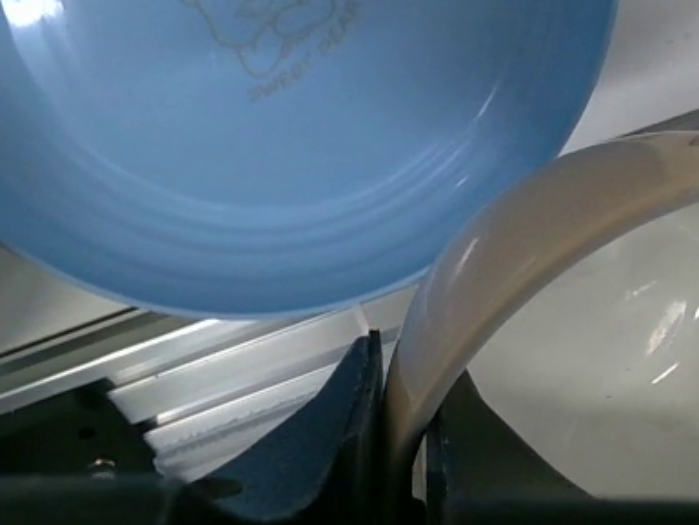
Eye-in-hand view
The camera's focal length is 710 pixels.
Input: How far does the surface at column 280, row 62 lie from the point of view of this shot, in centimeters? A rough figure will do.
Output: It's 22cm away.
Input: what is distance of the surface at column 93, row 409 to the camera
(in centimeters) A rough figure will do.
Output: The depth is 29cm.
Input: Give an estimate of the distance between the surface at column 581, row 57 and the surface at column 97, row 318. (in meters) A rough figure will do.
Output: Approximately 0.19m.
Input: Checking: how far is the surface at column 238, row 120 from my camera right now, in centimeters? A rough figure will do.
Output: Looks like 23cm.
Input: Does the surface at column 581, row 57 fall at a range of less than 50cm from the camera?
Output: Yep
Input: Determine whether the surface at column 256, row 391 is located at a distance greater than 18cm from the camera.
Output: Yep
